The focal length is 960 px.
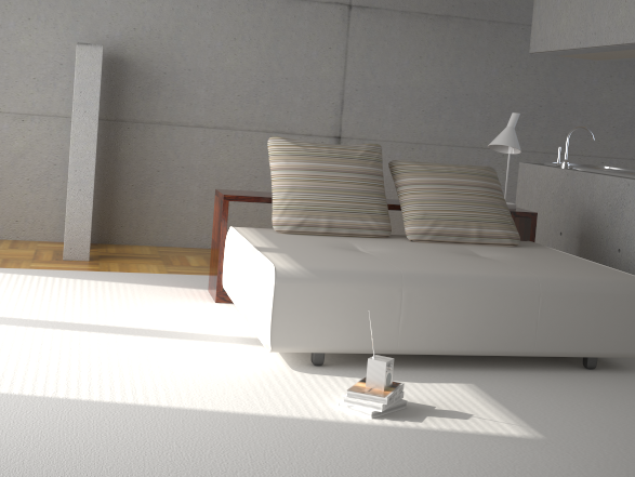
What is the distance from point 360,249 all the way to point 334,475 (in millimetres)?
2368

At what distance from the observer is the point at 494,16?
29.6ft

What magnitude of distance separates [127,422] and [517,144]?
393 cm

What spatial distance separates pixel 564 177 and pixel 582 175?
29 cm

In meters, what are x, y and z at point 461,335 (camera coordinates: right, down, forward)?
(0.75, 0.51, 5.03)

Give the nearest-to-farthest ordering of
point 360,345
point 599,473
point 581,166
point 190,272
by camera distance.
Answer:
point 599,473 → point 360,345 → point 190,272 → point 581,166

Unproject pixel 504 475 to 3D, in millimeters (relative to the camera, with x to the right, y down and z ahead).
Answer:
(700, 882, 3635)

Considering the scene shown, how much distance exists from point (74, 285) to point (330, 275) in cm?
244

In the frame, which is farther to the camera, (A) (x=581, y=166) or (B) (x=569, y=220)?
(A) (x=581, y=166)

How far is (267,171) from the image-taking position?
8725 millimetres

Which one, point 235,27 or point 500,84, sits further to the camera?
point 500,84

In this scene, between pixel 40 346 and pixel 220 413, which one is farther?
pixel 40 346

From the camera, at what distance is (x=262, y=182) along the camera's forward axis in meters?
8.73

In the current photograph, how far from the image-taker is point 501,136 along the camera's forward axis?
685 centimetres

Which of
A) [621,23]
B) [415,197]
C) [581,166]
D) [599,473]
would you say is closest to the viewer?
[599,473]

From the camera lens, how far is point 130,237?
8520 millimetres

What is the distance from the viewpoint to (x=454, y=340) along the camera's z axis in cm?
503

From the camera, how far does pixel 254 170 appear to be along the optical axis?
342 inches

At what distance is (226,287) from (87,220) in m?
1.89

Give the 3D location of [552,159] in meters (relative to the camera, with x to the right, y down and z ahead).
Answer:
(2.31, -0.78, 9.37)

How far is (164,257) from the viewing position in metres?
7.98

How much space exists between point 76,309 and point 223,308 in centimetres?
92

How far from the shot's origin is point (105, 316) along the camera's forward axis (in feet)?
18.7
